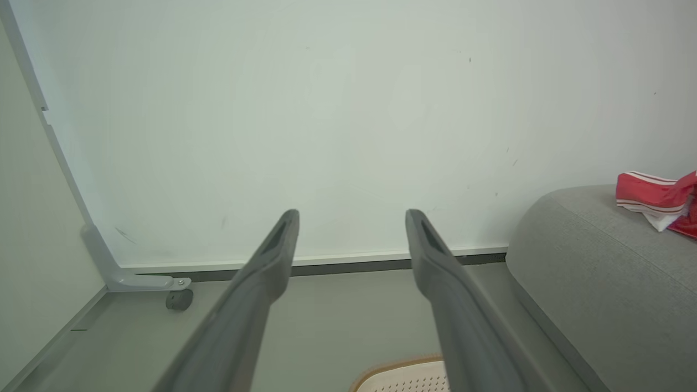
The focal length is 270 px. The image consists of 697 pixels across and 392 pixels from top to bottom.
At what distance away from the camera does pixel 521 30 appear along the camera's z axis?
0.593 meters

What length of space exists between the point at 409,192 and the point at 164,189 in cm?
62.5

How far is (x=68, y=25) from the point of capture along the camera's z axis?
19.52 inches

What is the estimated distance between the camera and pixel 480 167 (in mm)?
724

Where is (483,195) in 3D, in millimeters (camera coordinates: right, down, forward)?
(387, 0, 761)

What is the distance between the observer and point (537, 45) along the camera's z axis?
0.609 meters

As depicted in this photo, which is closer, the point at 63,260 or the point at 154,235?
the point at 63,260

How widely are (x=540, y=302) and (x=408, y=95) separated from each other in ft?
1.851

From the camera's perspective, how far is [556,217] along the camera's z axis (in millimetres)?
572

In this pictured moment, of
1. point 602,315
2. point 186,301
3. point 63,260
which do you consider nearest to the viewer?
point 602,315

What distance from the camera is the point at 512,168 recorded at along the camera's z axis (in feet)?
2.413

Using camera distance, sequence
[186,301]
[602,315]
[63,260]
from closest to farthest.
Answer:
[602,315], [63,260], [186,301]

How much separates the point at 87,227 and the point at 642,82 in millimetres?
1440

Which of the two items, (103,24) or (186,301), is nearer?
(103,24)

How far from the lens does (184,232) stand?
27.76 inches

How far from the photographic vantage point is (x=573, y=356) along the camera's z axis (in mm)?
509

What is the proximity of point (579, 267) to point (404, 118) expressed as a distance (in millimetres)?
480

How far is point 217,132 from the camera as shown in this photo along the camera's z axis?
2.024ft

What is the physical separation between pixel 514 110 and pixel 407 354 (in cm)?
65.2

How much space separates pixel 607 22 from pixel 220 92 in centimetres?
90.5

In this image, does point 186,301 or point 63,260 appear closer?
point 63,260

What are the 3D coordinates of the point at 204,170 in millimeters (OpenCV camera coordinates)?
(-348, -61, 648)

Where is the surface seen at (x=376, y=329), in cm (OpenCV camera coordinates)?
(7.1, 33.8, 65.8)
